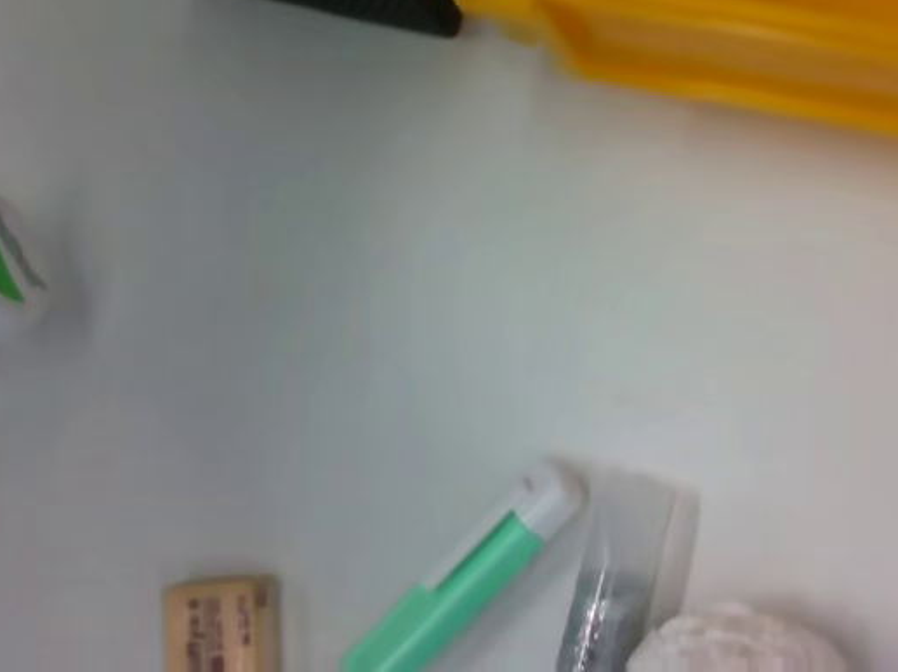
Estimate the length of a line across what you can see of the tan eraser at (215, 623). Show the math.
Real size ≈ 2.4 cm
Endpoints: (162, 623), (280, 623)
Apparent size = 280 - 162 = 118 px
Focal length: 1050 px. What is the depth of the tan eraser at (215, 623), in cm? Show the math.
Depth = focal length × real size / apparent size = 1050 × 2.4 / 118 = 21.4 cm
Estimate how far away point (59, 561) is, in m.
0.24
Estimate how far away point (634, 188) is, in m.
0.23
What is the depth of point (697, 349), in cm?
21.9
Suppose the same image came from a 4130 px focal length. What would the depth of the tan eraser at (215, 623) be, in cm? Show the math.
Depth = focal length × real size / apparent size = 4130 × 2.4 / 118 = 84.0 cm
